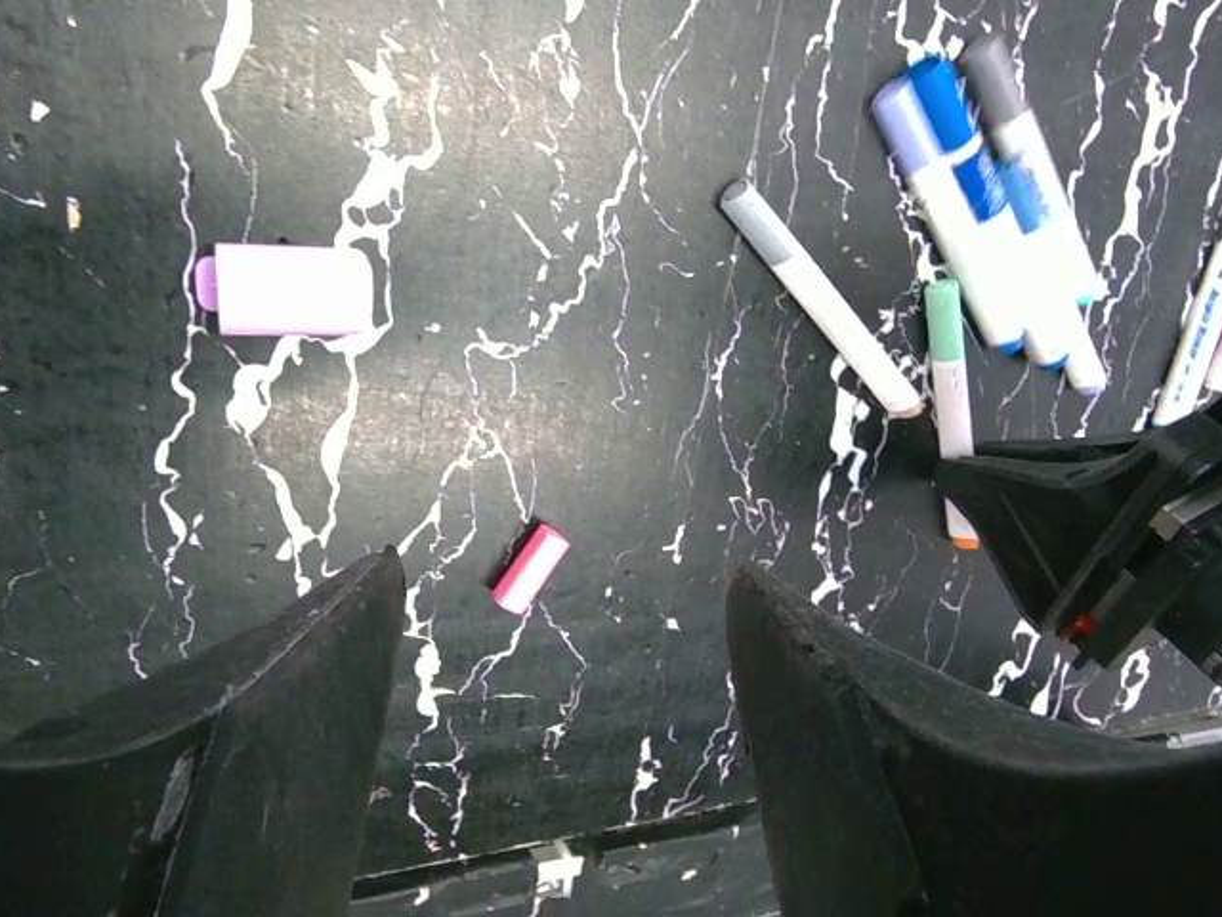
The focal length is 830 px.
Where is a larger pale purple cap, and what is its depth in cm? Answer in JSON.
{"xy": [289, 291], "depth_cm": 21.6}
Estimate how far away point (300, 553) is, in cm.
25.8
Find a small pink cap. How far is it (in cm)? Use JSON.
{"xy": [531, 568], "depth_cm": 28.5}
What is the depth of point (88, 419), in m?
0.223
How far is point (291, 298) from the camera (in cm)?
21.6
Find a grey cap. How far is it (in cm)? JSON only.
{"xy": [760, 222], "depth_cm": 27.2}
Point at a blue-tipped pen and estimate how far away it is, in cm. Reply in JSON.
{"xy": [1205, 316], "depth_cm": 37.8}
